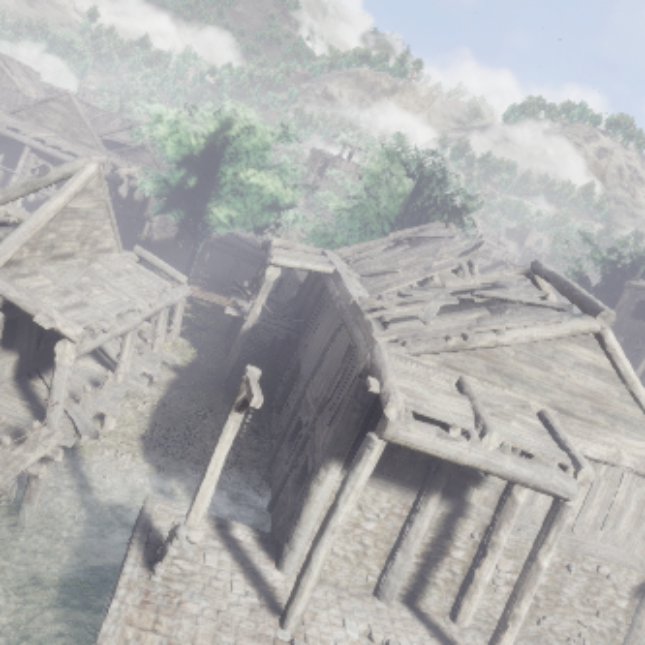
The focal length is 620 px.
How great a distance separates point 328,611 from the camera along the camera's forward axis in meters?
14.4

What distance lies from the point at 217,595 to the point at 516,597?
6.44m

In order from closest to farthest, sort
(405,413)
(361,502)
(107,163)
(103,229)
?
(405,413)
(361,502)
(103,229)
(107,163)

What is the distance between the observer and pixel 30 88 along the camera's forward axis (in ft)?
216

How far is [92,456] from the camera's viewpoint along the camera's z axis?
18.6 meters

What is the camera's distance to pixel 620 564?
54.6 ft

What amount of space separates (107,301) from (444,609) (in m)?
12.4

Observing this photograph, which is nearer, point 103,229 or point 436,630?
point 436,630

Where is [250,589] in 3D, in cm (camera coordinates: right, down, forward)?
(-159, 586, 1400)

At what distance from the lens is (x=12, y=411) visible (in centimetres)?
1537

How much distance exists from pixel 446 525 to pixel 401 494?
58.7 inches

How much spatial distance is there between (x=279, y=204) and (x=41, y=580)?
81.9 feet

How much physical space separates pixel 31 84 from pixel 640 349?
66527mm

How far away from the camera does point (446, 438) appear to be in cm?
1292

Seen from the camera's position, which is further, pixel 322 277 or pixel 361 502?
pixel 322 277

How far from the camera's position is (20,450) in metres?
13.9

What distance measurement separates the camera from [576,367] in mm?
15219

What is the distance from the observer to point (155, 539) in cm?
1432

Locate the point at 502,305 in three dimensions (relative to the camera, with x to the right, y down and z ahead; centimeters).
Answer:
(467, -49, 1614)

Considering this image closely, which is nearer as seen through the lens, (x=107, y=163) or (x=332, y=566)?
(x=332, y=566)

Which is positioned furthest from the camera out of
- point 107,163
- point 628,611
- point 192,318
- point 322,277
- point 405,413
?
point 107,163

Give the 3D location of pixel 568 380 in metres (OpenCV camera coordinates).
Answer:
(6.02, 1.38, 15.34)

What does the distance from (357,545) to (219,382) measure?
34.7 ft
